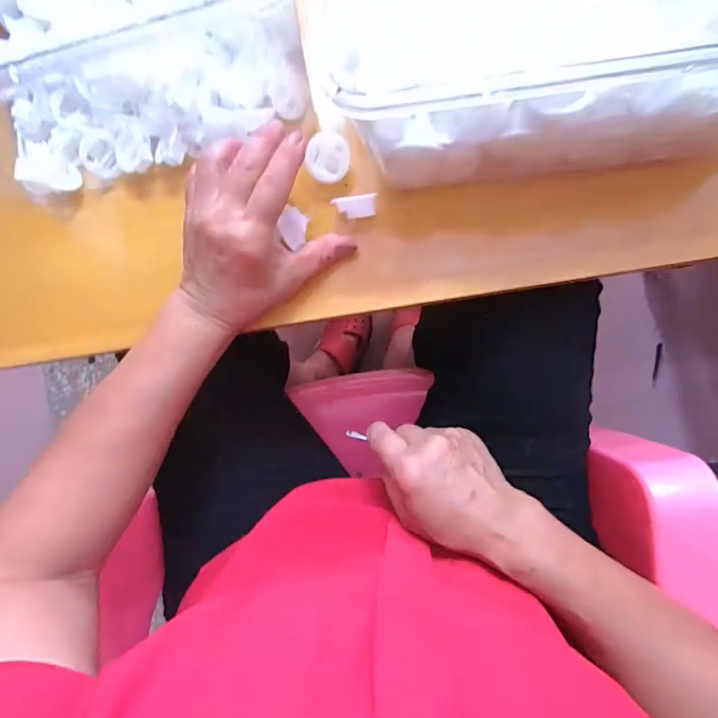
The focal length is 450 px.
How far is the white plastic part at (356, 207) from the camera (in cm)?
32.9
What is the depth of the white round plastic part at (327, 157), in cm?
33.0
